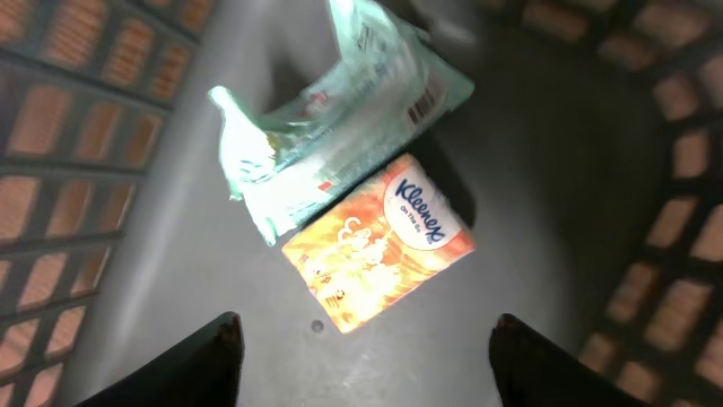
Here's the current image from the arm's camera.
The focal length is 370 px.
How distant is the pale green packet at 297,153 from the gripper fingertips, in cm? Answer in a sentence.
Measured at the fingertips, my distance to the pale green packet at 297,153 is 8.1 cm.
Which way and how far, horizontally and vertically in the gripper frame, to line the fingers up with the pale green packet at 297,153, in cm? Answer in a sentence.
Aligning the claw with the pale green packet at 297,153 in the end effector's frame takes 2.7 cm left and 2.5 cm up.
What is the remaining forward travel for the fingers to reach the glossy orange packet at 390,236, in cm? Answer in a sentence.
Along the gripper's pointing direction, the glossy orange packet at 390,236 lies ahead of the fingertips by 6.3 cm.
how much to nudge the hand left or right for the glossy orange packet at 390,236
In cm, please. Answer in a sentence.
For the fingers to line up with the glossy orange packet at 390,236, the hand should shift 1.1 cm right.
